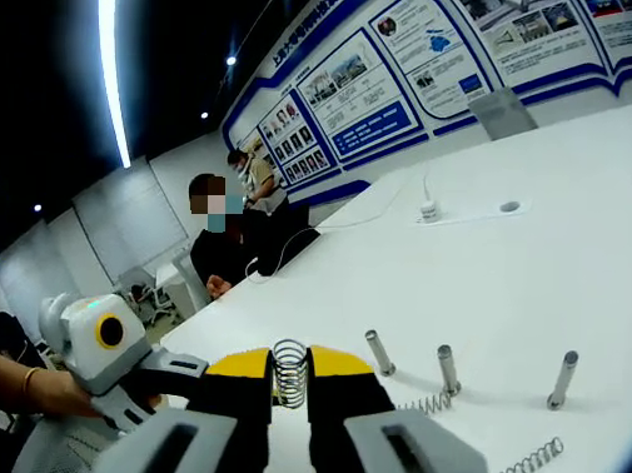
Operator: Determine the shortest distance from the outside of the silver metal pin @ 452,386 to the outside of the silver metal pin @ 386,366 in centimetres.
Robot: 6.7
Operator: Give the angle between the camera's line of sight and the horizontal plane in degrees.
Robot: 14
